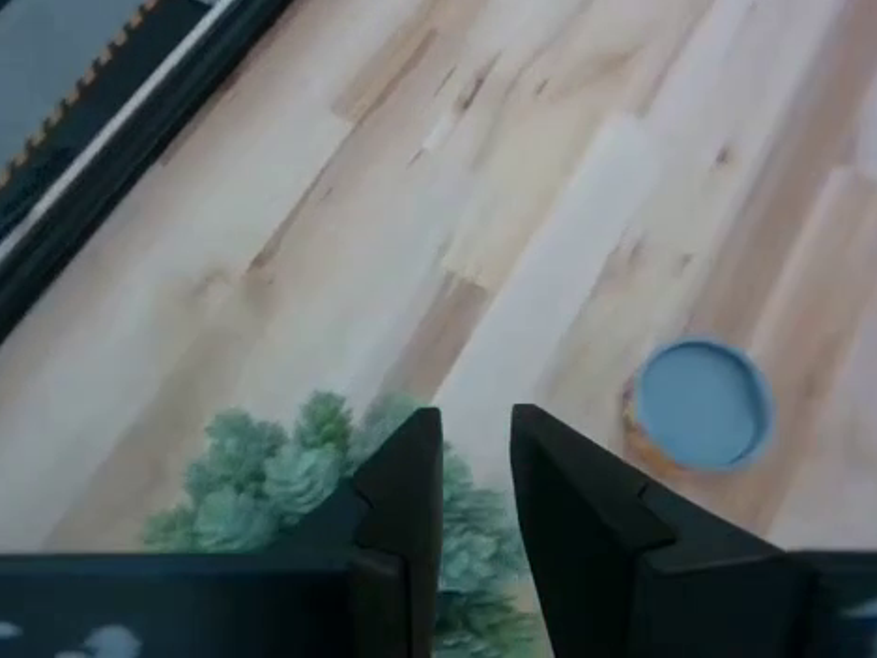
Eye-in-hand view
* **offset to the plant, gripper frame:** 2.3 inches to the left; 2.2 inches down; 2.8 inches forward
